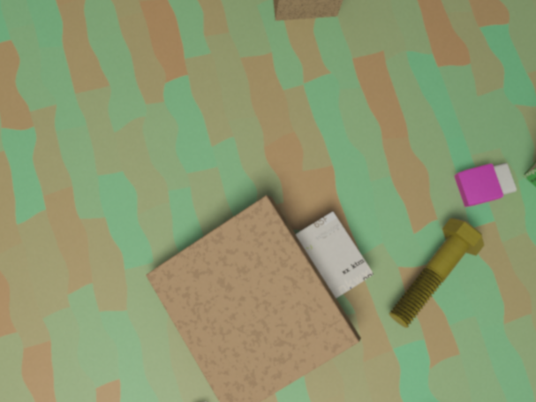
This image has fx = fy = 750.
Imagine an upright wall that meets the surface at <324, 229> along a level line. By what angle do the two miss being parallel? 90 degrees
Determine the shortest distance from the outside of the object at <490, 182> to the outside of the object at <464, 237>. 1.5 centimetres
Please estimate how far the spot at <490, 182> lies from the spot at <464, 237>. 5.0 centimetres
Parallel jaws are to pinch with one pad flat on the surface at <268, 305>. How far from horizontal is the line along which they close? 73 degrees
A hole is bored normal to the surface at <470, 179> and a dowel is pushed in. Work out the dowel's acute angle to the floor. 89 degrees
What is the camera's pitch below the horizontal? 78 degrees
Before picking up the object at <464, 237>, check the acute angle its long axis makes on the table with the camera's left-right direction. 50 degrees
